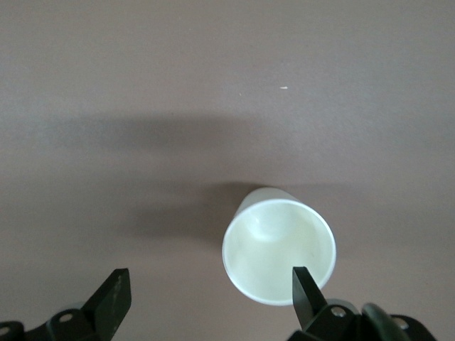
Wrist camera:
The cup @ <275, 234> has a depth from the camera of 26.5 centimetres.
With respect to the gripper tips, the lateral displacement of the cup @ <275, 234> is 5.6 centimetres right.
